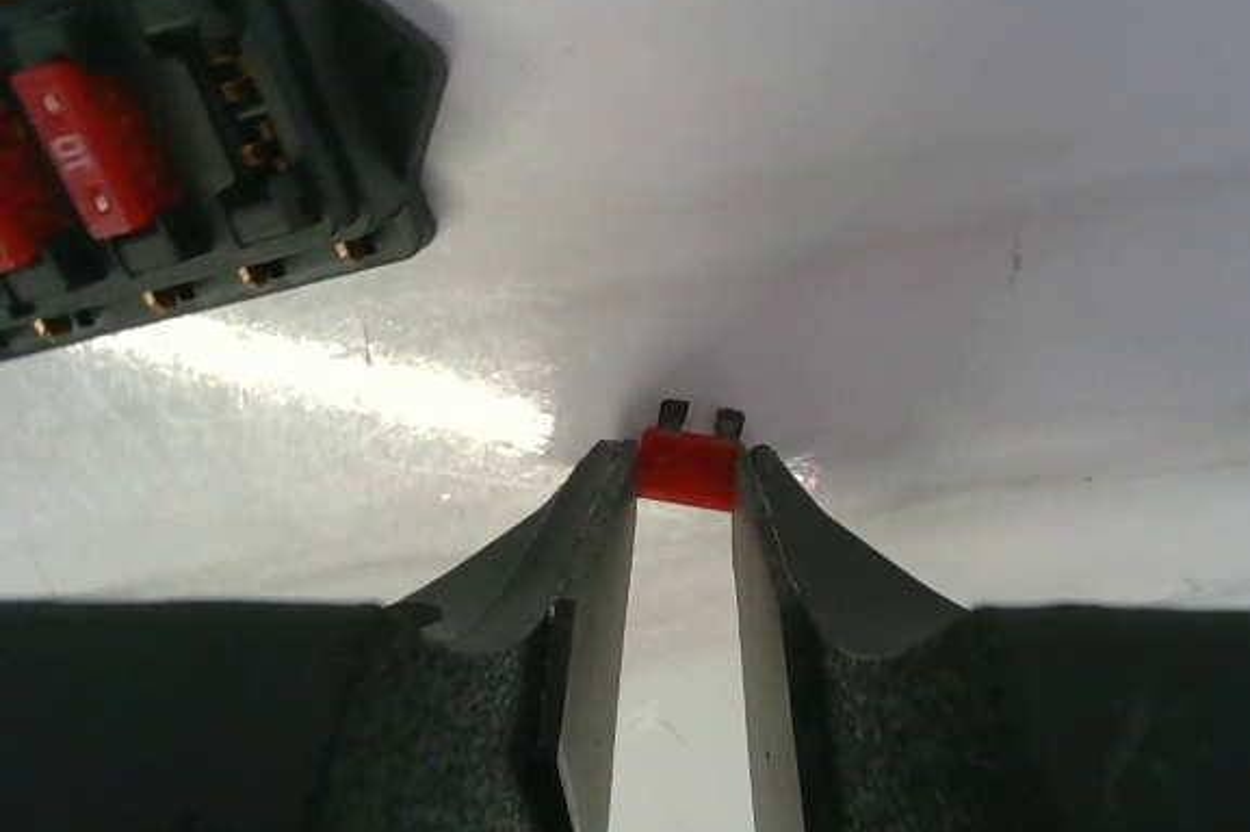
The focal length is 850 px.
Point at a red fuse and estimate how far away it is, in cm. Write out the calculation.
Pixel: (89, 124)
Opposite edges: (55, 164), (143, 118)
Apparent size = √((143 − 55)² + (164 − 118)²) = 99 px
Real size ≈ 1.1 cm
Distance from the camera = focal length × real size ÷ apparent size = 850 × 1.1 ÷ 99 = 9.4 cm
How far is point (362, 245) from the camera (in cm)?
12.4
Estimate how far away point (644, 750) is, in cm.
17.9
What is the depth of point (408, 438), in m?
0.150
